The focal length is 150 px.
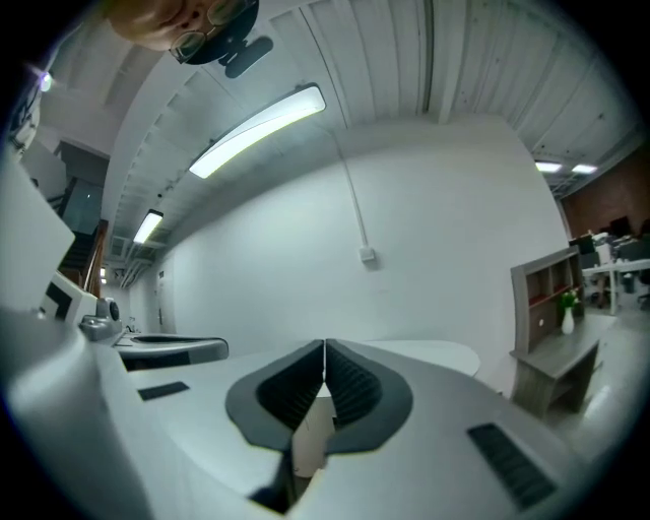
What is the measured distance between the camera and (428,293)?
0.830 m

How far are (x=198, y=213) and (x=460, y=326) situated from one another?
302.8cm

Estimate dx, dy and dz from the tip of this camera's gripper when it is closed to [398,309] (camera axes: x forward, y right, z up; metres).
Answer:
(0.771, 0.454, -0.234)

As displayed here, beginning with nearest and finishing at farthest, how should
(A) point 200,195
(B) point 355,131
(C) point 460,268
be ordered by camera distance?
1. (C) point 460,268
2. (B) point 355,131
3. (A) point 200,195

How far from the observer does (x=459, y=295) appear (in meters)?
0.760

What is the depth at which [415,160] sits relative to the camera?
0.926m

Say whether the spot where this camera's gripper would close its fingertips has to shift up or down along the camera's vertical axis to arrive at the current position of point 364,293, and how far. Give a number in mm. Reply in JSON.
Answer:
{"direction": "down", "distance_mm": 140}

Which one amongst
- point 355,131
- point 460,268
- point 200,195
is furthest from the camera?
point 200,195

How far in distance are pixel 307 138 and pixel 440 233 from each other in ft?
4.555

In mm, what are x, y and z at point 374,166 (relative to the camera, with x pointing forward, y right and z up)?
(1024, 363, 736)

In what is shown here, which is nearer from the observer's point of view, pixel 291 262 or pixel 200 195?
pixel 291 262

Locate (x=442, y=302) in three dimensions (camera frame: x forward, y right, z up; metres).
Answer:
(0.794, 0.709, -0.240)

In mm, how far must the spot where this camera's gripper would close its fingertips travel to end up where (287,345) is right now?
1177

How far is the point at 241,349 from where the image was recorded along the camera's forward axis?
1235 millimetres

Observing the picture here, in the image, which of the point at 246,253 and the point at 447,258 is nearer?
the point at 447,258

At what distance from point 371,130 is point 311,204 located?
0.873m

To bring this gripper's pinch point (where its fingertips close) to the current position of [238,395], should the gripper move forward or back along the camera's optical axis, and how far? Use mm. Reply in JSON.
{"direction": "back", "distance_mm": 61}

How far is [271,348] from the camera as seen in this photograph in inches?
44.42

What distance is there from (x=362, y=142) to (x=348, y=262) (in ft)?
3.355

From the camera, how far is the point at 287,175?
1270 mm

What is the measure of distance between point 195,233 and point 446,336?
2847 millimetres

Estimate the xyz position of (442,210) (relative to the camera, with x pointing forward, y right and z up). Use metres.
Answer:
(0.842, 0.764, 0.345)

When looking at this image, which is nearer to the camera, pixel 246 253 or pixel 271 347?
pixel 271 347

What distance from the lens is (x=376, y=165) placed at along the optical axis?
3.346 ft

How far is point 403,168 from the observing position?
95.1 centimetres

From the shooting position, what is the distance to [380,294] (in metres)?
0.924

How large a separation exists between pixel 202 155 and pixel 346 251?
1.280 metres
